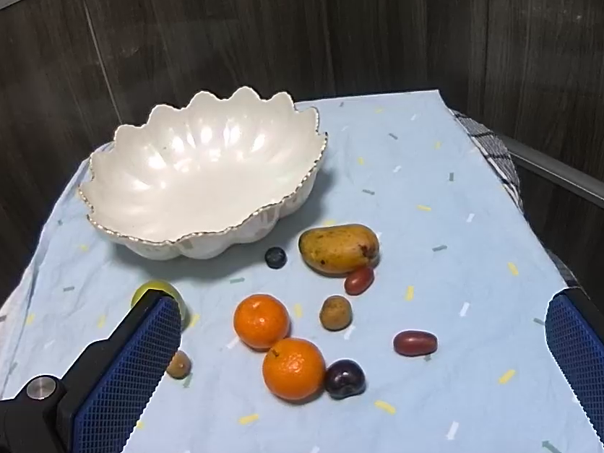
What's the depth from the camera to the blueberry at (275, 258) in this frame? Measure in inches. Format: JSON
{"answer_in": 15.9}
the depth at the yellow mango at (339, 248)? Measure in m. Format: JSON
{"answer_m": 0.379}
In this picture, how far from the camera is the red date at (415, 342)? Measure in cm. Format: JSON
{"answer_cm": 31.3}
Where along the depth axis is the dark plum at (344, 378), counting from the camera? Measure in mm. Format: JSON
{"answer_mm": 284}
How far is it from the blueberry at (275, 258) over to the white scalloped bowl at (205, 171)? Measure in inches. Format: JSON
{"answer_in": 7.4}
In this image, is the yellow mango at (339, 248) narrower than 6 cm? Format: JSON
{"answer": true}
